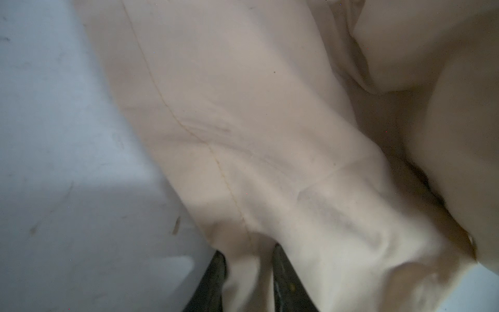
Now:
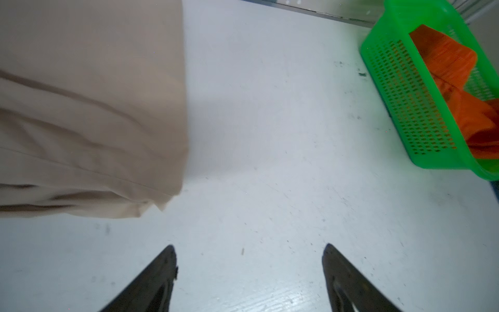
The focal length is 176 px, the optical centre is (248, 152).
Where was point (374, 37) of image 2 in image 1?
out of view
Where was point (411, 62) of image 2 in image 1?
out of view
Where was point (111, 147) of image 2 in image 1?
out of view
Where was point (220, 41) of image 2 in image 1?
out of view
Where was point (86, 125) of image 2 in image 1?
out of view
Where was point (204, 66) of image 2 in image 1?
out of view
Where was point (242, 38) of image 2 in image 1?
out of view
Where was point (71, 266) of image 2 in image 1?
out of view
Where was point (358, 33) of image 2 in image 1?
out of view
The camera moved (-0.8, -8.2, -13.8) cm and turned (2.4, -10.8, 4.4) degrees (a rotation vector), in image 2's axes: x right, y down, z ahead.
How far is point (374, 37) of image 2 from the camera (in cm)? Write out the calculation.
Same point in image 1: out of view, so can't triangulate
Estimated depth ≈ 37.7 cm
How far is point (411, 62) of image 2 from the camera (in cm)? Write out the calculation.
Same point in image 1: out of view, so can't triangulate
Estimated depth ≈ 32.4 cm
